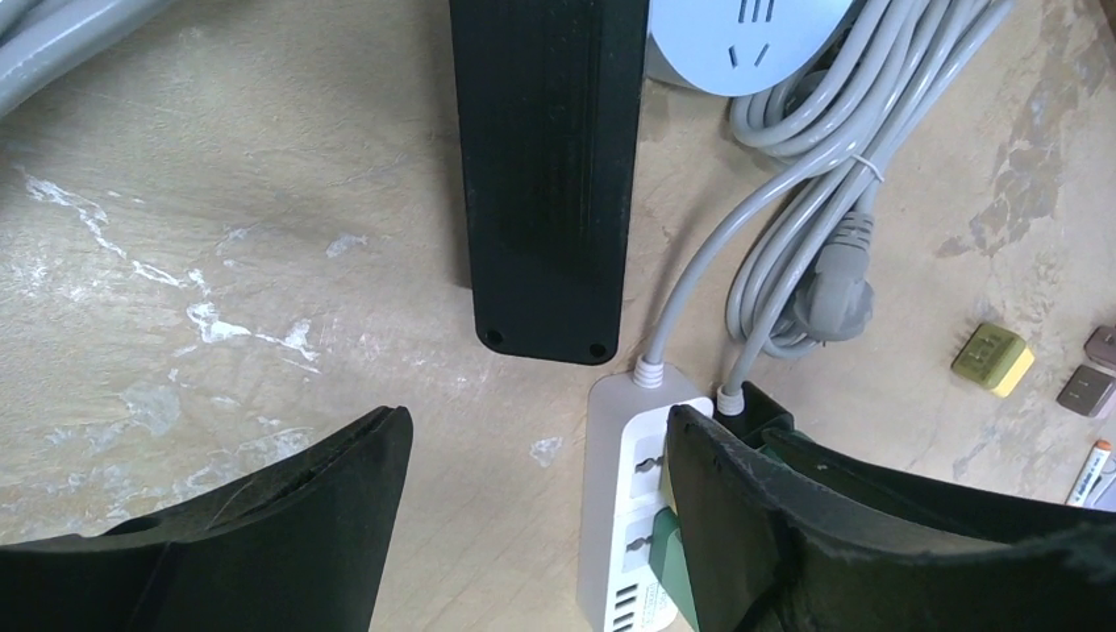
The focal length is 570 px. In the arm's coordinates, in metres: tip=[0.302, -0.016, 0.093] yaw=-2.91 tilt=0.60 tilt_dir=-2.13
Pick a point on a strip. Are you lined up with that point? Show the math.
Strip: pixel (631, 528)
Going straight down, the gripper lands at: (450, 308)
Gap right in the picture ≈ 0.070 m
Gap up in the picture ≈ -0.115 m
Picture right, in the arm's axes = (cos(yaw), sin(yaw)) = (cos(-2.91), sin(-2.91)) = (-0.973, -0.230)
Picture up, in the arm's axes = (-sin(yaw), cos(yaw)) = (0.230, -0.973)
Move = gap right * picture right + gap up * picture up = 0.070 * (-0.973, -0.230) + (-0.115) * (0.230, -0.973) = (-0.095, 0.096) m
Target = tip + move = (0.302, -0.016) + (-0.095, 0.096) = (0.207, 0.080) m
Distance to move = sqrt((-0.095)^2 + 0.096^2) = 0.135 m
Lined up (within 0.02 m)? 0.135 >= 0.02, so no
